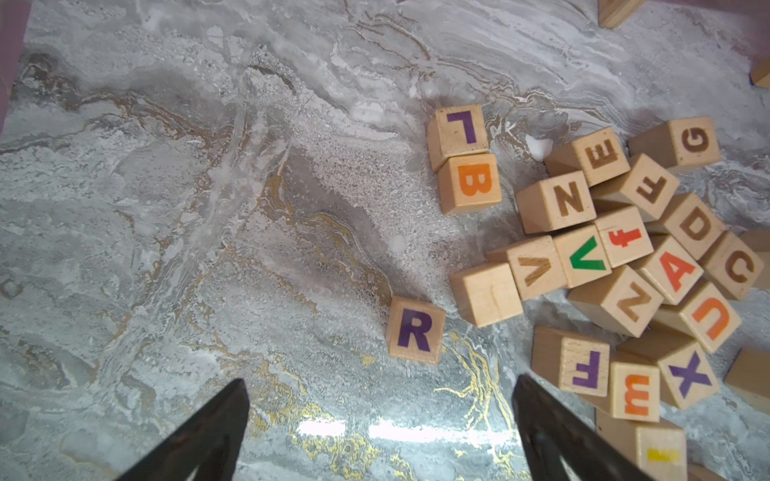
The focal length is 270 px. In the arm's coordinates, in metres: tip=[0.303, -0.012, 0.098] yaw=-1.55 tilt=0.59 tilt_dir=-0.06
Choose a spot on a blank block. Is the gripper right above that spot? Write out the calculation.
Blank block: pixel (486, 293)
Where the gripper would land: (374, 333)
Error right in the image ≈ 0.065 m
Error up in the image ≈ 0.028 m
Image right, in the arm's axes = (cos(yaw), sin(yaw)) = (cos(-1.55), sin(-1.55)) = (0.021, -1.000)
Image up, in the arm's axes = (-sin(yaw), cos(yaw)) = (1.000, 0.021)
Move = error right * image right + error up * image up = 0.065 * (0.021, -1.000) + 0.028 * (1.000, 0.021) = (0.029, -0.064) m
New position = tip + move = (0.303, -0.012) + (0.029, -0.064) = (0.332, -0.076) m
Distance to move = sqrt(0.029^2 + (-0.064)^2) = 0.070 m
Lined up (within 0.02 m)? 0.070 >= 0.02, so no
